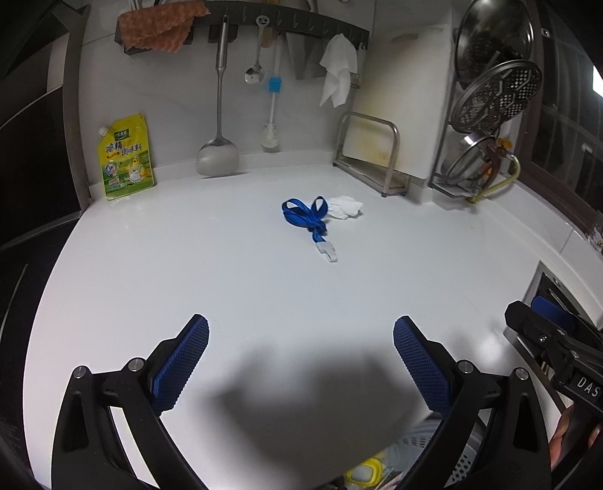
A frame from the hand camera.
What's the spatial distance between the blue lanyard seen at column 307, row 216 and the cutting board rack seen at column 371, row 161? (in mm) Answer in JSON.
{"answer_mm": 278}
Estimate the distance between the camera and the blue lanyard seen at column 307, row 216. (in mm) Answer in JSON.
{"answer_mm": 342}
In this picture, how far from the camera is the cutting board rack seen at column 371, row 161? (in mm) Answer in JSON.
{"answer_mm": 504}
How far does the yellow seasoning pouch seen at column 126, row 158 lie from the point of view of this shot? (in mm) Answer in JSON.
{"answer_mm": 368}
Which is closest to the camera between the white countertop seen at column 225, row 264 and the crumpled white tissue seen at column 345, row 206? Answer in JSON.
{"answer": "white countertop"}
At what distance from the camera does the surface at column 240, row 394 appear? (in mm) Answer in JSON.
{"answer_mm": 153}
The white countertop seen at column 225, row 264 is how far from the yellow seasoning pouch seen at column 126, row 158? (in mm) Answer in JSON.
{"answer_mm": 381}
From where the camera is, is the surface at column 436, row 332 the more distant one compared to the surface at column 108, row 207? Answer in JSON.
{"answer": false}
